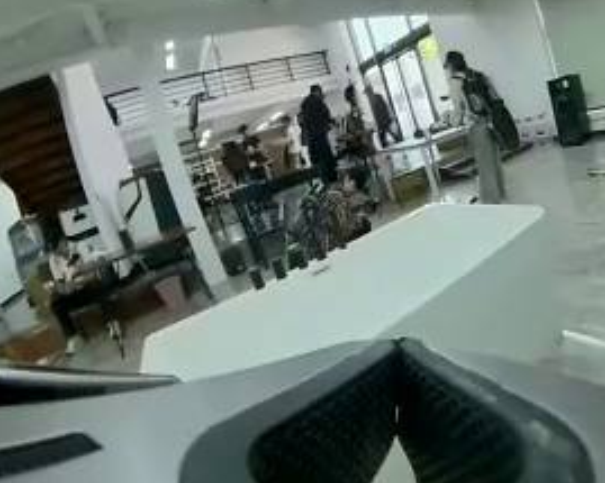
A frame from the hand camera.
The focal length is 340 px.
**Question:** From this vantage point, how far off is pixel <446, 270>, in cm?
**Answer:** 103.0cm

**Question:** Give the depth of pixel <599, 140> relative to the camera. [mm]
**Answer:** 3369mm

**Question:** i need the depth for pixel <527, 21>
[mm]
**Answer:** 3525mm

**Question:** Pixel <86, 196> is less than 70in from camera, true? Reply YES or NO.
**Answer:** NO

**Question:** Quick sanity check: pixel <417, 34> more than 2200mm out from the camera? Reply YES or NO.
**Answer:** YES

